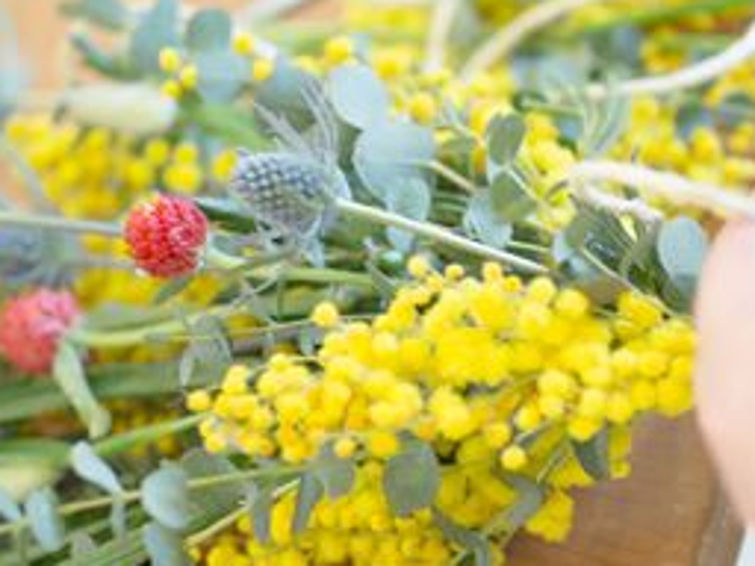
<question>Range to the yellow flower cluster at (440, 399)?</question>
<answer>42.4 centimeters</answer>
